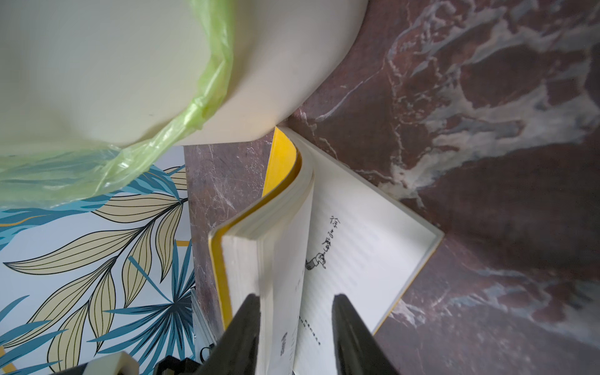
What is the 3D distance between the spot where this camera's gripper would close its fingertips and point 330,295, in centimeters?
8.7

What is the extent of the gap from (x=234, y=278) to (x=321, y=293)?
0.11 meters

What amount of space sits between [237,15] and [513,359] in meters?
0.17

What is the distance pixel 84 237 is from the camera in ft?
1.63

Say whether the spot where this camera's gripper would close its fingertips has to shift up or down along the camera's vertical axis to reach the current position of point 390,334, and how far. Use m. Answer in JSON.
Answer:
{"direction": "down", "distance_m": 0.040}

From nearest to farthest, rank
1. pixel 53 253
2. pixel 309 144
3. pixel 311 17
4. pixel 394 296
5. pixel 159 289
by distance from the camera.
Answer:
pixel 311 17 → pixel 394 296 → pixel 309 144 → pixel 53 253 → pixel 159 289

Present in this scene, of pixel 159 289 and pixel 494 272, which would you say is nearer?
pixel 494 272

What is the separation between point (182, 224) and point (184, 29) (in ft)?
2.12

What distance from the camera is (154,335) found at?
626mm

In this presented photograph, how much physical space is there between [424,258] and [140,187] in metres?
0.65

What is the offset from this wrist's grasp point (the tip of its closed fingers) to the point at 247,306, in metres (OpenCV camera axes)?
(-0.020, -0.005, -0.011)

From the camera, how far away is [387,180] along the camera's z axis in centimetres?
12.7

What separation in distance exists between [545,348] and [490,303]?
19 millimetres

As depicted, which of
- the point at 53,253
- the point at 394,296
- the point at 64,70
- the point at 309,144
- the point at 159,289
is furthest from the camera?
the point at 159,289

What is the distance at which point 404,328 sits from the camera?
128 millimetres

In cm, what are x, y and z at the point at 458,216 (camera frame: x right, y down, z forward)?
(7.9, 1.4, 10.1)

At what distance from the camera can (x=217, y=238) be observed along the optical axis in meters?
0.08

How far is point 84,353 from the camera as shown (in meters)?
0.53

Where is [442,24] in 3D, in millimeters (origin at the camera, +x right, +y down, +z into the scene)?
(69, -69, 98)

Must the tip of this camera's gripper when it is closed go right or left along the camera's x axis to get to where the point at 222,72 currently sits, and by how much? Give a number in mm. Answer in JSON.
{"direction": "left", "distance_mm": 28}

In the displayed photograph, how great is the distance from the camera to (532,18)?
0.08m

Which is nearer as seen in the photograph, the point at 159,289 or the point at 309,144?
the point at 309,144

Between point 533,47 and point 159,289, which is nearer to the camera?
point 533,47

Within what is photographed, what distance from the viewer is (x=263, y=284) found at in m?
0.09

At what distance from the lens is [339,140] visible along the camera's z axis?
0.498 feet

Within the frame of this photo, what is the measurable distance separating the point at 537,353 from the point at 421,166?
8.3cm

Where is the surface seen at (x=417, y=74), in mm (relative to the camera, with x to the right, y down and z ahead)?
(63, -52, 108)
